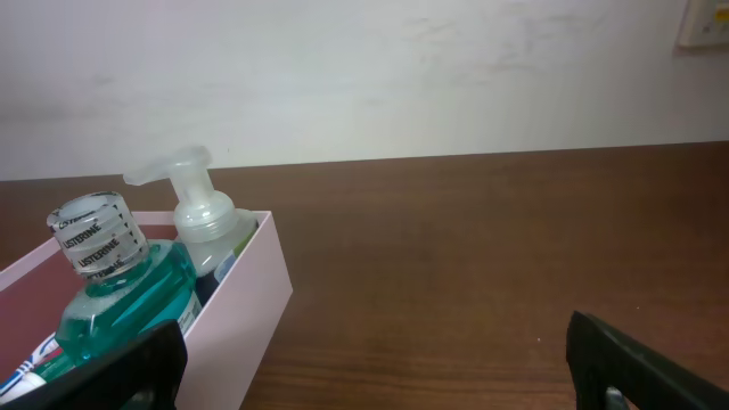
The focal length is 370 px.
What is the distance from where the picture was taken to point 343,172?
23.56 inches

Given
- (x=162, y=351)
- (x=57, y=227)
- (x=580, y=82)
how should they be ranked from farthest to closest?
(x=580, y=82), (x=57, y=227), (x=162, y=351)

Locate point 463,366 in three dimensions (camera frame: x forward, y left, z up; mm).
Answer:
(274, -76, -121)

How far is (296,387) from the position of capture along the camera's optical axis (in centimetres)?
27.3

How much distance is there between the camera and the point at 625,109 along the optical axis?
54.1 centimetres

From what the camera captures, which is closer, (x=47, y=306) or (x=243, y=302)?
(x=243, y=302)

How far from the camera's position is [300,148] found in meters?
0.636

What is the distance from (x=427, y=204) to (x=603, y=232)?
19.7cm

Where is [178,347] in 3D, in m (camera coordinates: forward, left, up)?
(0.087, 0.043, -0.034)

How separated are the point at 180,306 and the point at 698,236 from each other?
47.3 cm

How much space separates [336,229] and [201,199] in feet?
0.703

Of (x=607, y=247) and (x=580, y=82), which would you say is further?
(x=580, y=82)

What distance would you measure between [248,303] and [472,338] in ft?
0.581

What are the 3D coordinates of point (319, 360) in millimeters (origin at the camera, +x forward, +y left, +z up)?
(293, 33, -125)

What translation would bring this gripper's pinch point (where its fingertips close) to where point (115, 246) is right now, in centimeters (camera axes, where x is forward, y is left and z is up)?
(7.9, 11.6, 1.4)

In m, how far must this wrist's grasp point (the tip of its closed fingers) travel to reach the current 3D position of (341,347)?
0.223

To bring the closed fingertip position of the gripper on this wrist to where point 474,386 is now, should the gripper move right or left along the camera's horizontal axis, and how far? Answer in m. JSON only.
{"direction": "right", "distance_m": 0.080}

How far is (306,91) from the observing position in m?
0.585

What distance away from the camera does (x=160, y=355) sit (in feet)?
0.260

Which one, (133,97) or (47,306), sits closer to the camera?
(47,306)

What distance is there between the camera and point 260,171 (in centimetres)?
64.1

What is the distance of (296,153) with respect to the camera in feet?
2.100

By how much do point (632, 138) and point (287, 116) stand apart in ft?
1.774

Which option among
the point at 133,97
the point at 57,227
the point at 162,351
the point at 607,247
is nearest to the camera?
the point at 162,351

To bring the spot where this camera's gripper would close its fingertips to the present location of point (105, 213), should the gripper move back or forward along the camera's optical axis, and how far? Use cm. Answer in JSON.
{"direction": "forward", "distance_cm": 7.4}

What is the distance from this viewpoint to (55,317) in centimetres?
31.9

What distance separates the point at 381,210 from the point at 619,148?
389 millimetres
